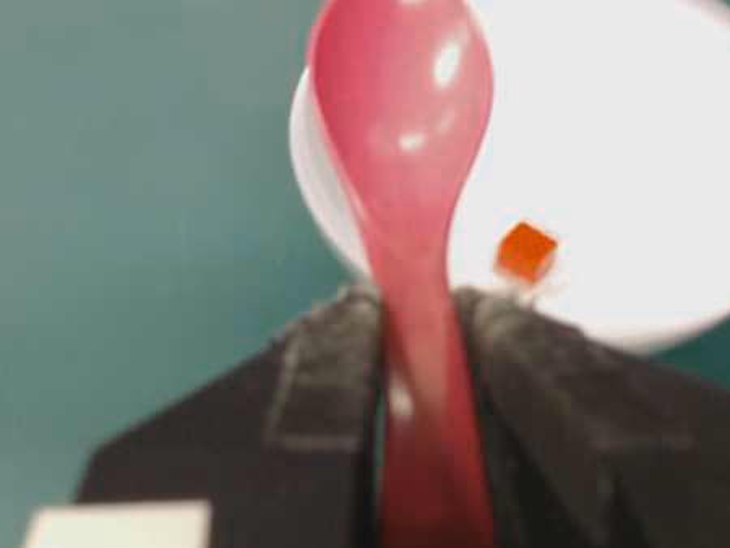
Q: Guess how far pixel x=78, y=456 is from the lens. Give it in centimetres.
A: Its depth is about 31.2 cm.
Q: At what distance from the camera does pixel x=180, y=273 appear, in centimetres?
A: 35.5 cm from the camera.
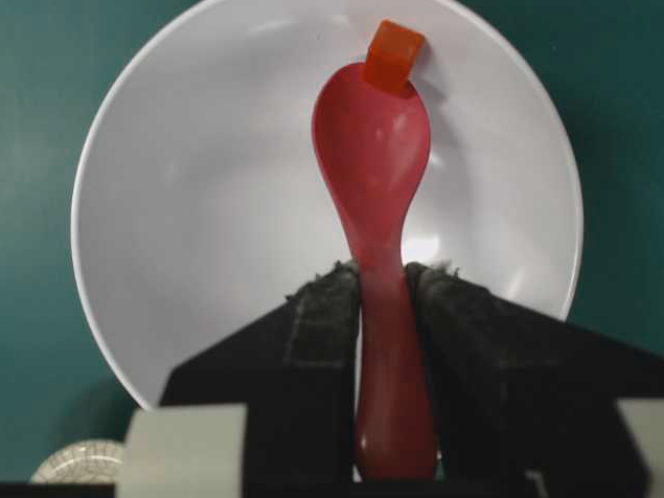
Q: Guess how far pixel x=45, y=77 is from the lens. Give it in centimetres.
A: Its depth is about 28.6 cm.
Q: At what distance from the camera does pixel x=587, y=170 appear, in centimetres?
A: 27.4 cm from the camera.
